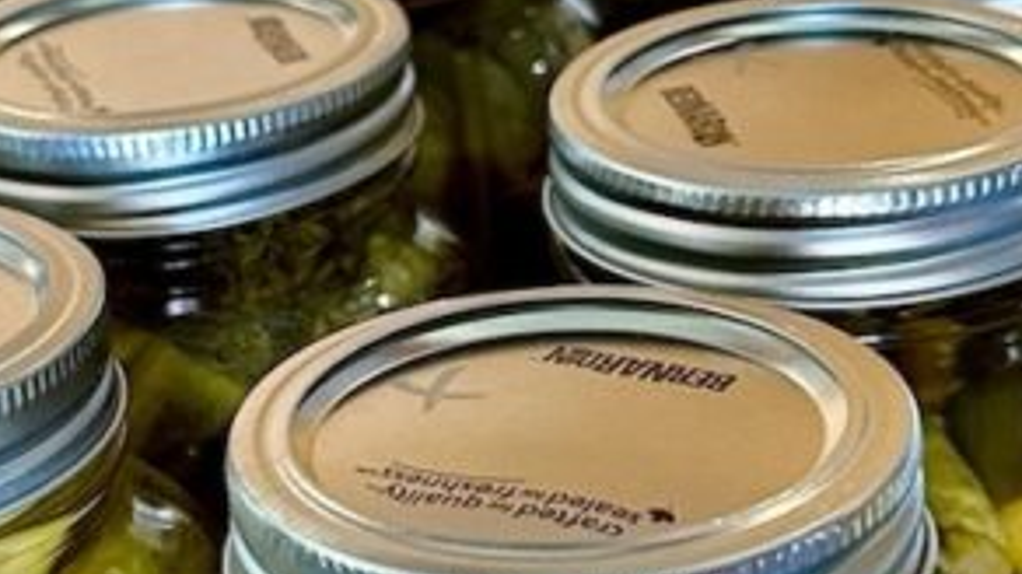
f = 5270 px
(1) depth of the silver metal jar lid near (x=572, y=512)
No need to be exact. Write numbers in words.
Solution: twenty-two inches
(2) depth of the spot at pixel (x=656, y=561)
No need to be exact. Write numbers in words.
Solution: twenty-one inches
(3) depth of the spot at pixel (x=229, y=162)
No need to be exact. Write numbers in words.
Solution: twenty-five inches
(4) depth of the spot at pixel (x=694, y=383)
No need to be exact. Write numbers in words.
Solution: twenty-three inches
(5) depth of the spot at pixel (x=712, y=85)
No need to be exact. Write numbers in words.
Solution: twenty-six inches
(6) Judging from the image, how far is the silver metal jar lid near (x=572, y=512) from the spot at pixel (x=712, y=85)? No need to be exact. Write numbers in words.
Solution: five inches
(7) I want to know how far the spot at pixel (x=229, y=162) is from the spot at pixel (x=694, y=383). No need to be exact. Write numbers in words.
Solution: four inches
